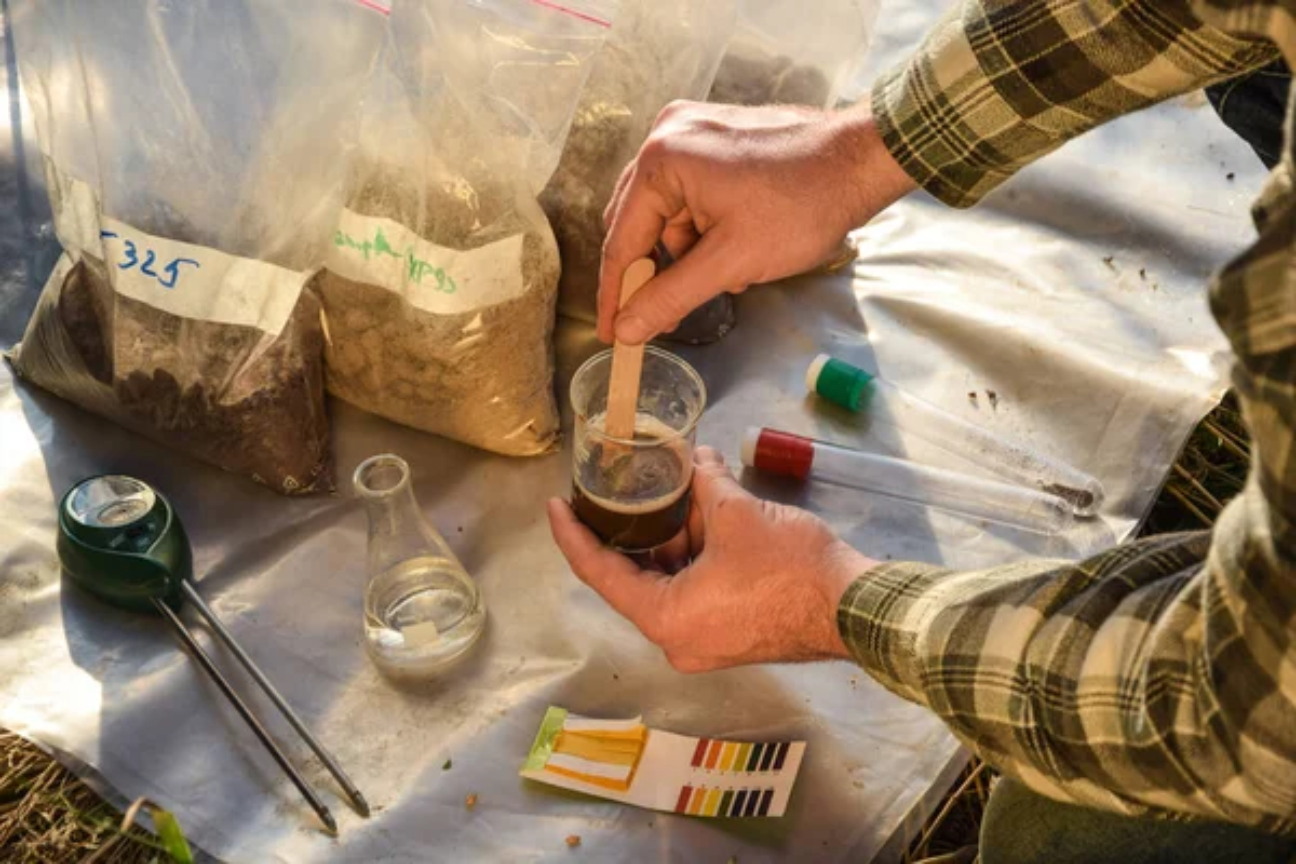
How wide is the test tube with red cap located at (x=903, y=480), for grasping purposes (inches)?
It's about 0.6 inches across.

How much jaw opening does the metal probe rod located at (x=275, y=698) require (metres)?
Somewhere near 0.005 metres.

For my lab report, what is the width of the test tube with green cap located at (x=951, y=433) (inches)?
Approximately 0.7 inches.

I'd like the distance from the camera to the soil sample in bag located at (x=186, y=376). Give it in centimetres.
The camera is 85.2 centimetres from the soil sample in bag located at (x=186, y=376).

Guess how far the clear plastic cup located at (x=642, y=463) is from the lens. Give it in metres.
Roughly 0.777 metres from the viewpoint.

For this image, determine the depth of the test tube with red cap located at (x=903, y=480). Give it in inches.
Depth: 35.1 inches.

